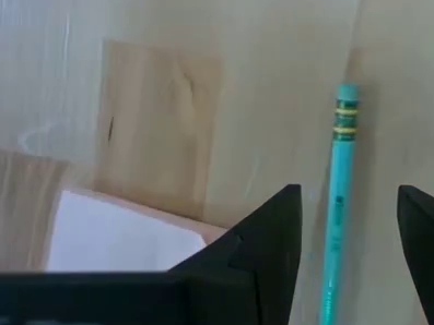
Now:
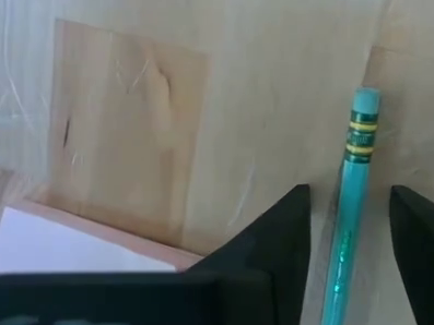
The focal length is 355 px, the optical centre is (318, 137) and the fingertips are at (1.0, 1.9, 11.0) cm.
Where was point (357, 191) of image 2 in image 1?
[346, 164]
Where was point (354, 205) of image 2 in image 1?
[344, 176]
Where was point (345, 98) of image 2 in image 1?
[330, 91]
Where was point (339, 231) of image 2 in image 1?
[333, 199]
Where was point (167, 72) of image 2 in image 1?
[190, 76]
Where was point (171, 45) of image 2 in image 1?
[192, 56]
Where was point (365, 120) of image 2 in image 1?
[348, 106]
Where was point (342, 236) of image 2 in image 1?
[336, 202]
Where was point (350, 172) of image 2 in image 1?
[338, 149]
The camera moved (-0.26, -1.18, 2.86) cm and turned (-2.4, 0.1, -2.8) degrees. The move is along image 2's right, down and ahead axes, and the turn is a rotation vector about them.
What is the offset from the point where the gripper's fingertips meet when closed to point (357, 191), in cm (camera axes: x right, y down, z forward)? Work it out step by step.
In image 1: (346, 164)
Lens distortion: small
With the camera's turn undone = (346, 164) rotated by (2.4, -0.1, 2.8) degrees = (344, 150)
Parallax in y = 150 − 191 = -41 px
Pixels from centre = 150 − 137 = 13 px
Depth = (focal length × move down − pixels from centre × move ahead) / parallax = (355 × (-1.18) − 13 × 2.86) / (-41) = (-418.9 − 37.18) / (-41) = -456.08 / (-41) = 11.1 cm
Right of the camera = (x − centre x) × depth / focal length = (357 − 318) × 11.1 / 355 = 1.2 cm
Down from the camera = (y − centre y) × depth / focal length = (191 − 137) × 11.1 / 355 = 1.7 cm
Offset = (right, down, depth) − fingertips = (1.2, 1.7, 11.1) − (1.0, 1.9, 11.0) = (0.2, -0.2, 0.1) cm
Between the fingers? yes
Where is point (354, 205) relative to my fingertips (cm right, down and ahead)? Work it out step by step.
In image 1: (344, 176)
Lens distortion: small
With the camera's turn undone = (344, 176) rotated by (2.4, -0.1, 2.8) degrees = (342, 162)
Parallax in y = 162 − 205 = -43 px
Pixels from centre = 162 − 137 = 25 px
Depth = (focal length × move down − pixels from centre × move ahead) / parallax = (355 × (-1.18) − 25 × 2.86) / (-43) = (-418.9 − 71.5) / (-43) = -490.4 / (-43) = 11.4 cm
Right of the camera = (x − centre x) × depth / focal length = (354 − 318) × 11.4 / 355 = 1.2 cm
Down from the camera = (y − centre y) × depth / focal length = (205 − 137) × 11.4 / 355 = 2.2 cm
Offset = (right, down, depth) − fingertips = (1.2, 2.2, 11.4) − (1.0, 1.9, 11.0) = (0.2, 0.3, 0.4) cm
Between the fingers? yes
